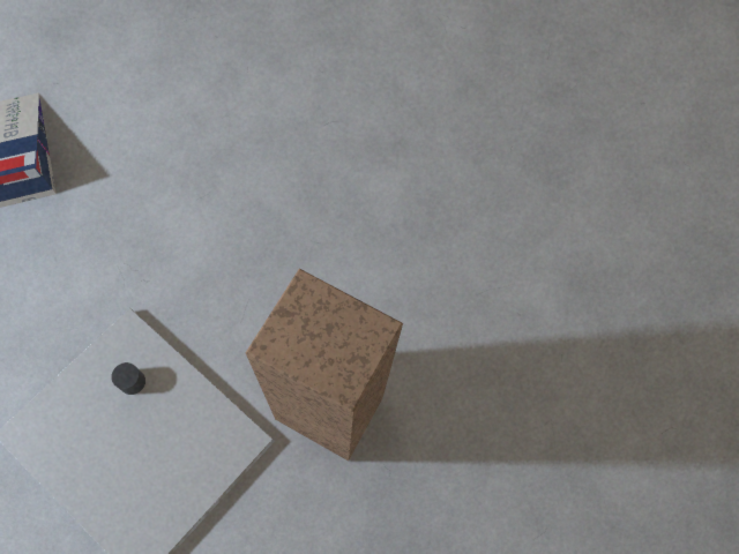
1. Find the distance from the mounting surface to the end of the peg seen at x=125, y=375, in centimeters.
1.6
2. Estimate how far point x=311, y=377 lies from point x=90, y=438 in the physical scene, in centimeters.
19.1
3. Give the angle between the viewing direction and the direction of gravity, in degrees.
22
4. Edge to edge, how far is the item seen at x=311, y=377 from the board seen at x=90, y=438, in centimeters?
0.9
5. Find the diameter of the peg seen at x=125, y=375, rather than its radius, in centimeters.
1.5
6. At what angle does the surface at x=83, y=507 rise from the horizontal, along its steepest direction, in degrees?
0
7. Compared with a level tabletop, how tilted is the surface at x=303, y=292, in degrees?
0
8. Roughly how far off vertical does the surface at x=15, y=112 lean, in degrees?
68
